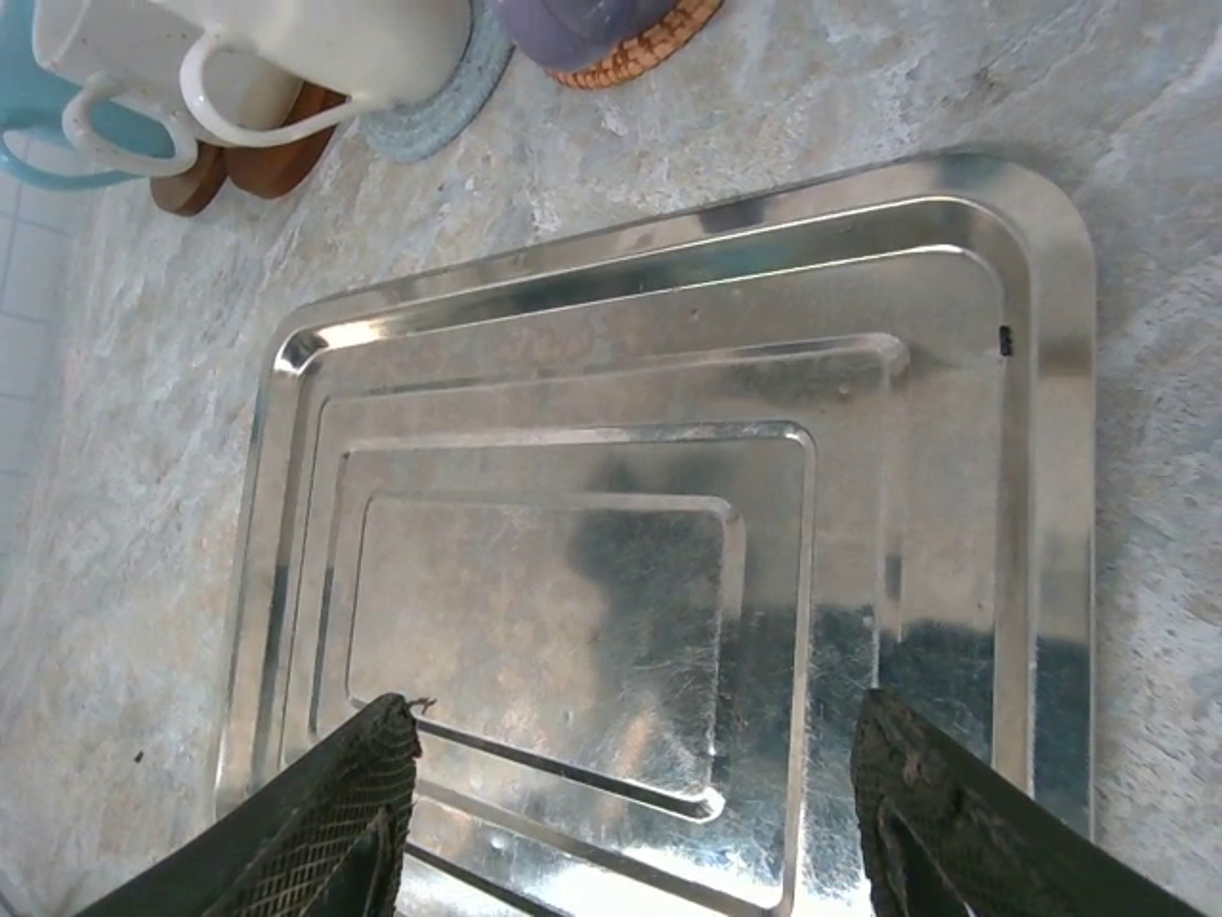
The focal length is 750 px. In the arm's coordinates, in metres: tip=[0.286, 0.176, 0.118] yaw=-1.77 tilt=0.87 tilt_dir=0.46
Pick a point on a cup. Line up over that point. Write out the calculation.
Cup: at (384, 52)
Spot straight below the gripper: (900, 671)
Offset right in the image ≈ -0.173 m
Offset up in the image ≈ 0.233 m
Image right, in the arm's axes = (cos(yaw), sin(yaw)) = (cos(-1.77), sin(-1.77)) = (-0.198, -0.980)
Image up, in the arm's axes = (-sin(yaw), cos(yaw)) = (0.980, -0.198)
Move = offset right · image right + offset up · image up = -0.173 · (-0.198, -0.980) + 0.233 · (0.980, -0.198) = (0.263, 0.123) m
Goal = tip + move = (0.286, 0.176) + (0.263, 0.123) = (0.549, 0.299) m
Length of the move = √(0.263² + 0.123²) = 0.290 m
Lined up before the move (within 0.02 m)? 0.290 ≥ 0.02, so no
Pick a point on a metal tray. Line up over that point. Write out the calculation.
Metal tray: at (652, 488)
Spot straight below the gripper: (900, 671)
Offset right in the image ≈ -0.072 m
Offset up in the image ≈ 0.052 m
Image right, in the arm's axes = (cos(yaw), sin(yaw)) = (cos(-1.77), sin(-1.77)) = (-0.198, -0.980)
Image up, in the arm's axes = (-sin(yaw), cos(yaw)) = (0.980, -0.198)
Move = offset right · image right + offset up · image up = -0.072 · (-0.198, -0.980) + 0.052 · (0.980, -0.198) = (0.065, 0.060) m
Goal = tip + move = (0.286, 0.176) + (0.065, 0.060) = (0.351, 0.236) m
Length of the move = √(0.065² + 0.060²) = 0.088 m
Lined up before the move (within 0.02 m)? 0.088 ≥ 0.02, so no
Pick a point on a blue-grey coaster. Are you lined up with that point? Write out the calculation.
Blue-grey coaster: at (409, 132)
Spot straight below the gripper: (900, 671)
Offset right in the image ≈ -0.193 m
Offset up in the image ≈ 0.222 m
Image right, in the arm's axes = (cos(yaw), sin(yaw)) = (cos(-1.77), sin(-1.77)) = (-0.198, -0.980)
Image up, in the arm's axes = (-sin(yaw), cos(yaw)) = (0.980, -0.198)
Move = offset right · image right + offset up · image up = -0.193 · (-0.198, -0.980) + 0.222 · (0.980, -0.198) = (0.256, 0.145) m
Goal = tip + move = (0.286, 0.176) + (0.256, 0.145) = (0.542, 0.321) m
Length of the move = √(0.256² + 0.145²) = 0.294 m
Lined up (within 0.02 m)? 0.294 ≥ 0.02, so no
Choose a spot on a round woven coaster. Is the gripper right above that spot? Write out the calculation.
Round woven coaster: at (642, 52)
Spot straight below the gripper: (900, 671)
Offset right in the image ≈ -0.068 m
Offset up in the image ≈ 0.201 m
Image right, in the arm's axes = (cos(yaw), sin(yaw)) = (cos(-1.77), sin(-1.77)) = (-0.198, -0.980)
Image up, in the arm's axes = (-sin(yaw), cos(yaw)) = (0.980, -0.198)
Move = offset right · image right + offset up · image up = -0.068 · (-0.198, -0.980) + 0.201 · (0.980, -0.198) = (0.210, 0.027) m
Goal = tip + move = (0.286, 0.176) + (0.210, 0.027) = (0.496, 0.203) m
Length of the move = √(0.210² + 0.027²) = 0.212 m
Lined up (within 0.02 m)? 0.212 ≥ 0.02, so no
